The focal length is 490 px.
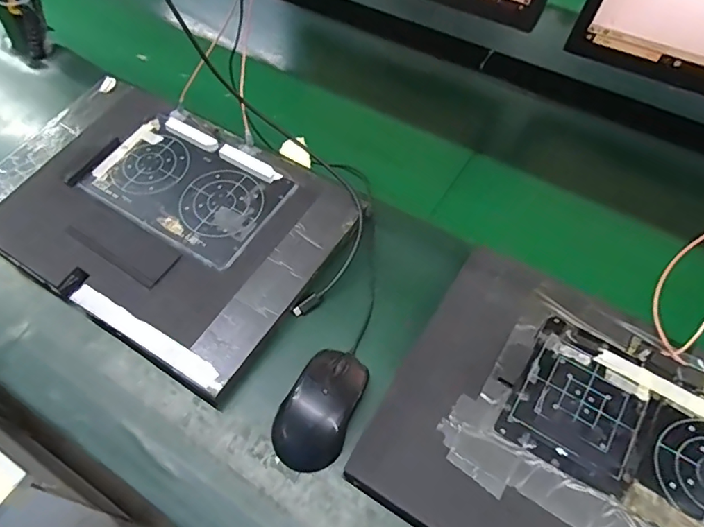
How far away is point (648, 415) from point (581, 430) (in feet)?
0.19

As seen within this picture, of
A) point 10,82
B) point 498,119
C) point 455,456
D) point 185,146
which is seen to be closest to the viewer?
point 455,456

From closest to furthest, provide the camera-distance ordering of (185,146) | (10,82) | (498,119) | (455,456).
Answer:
(455,456), (185,146), (10,82), (498,119)

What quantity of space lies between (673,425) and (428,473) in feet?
0.68

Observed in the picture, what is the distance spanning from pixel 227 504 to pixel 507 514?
22.2 centimetres

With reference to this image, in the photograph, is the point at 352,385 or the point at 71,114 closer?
the point at 352,385

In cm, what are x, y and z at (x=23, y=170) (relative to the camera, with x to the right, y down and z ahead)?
(-36.9, -10.5, 51.4)

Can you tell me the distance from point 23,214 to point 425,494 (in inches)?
18.89

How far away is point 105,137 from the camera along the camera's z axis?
0.54m

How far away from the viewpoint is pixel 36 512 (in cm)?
52.9

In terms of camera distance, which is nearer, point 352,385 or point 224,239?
point 352,385

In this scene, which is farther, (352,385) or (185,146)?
(185,146)

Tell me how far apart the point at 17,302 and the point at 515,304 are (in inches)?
19.41

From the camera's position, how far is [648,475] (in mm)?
405

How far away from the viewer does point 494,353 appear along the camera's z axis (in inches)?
17.64

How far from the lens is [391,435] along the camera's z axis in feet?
1.34

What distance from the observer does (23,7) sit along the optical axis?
58.3 cm

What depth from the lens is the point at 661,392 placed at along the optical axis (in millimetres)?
443

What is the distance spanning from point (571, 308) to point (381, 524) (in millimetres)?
261

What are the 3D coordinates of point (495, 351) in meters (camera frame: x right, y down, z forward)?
(0.125, 0.080, 0.449)

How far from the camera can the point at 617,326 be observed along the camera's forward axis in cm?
47.4

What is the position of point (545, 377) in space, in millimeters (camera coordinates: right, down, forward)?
(164, 101, 440)

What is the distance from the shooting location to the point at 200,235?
487mm
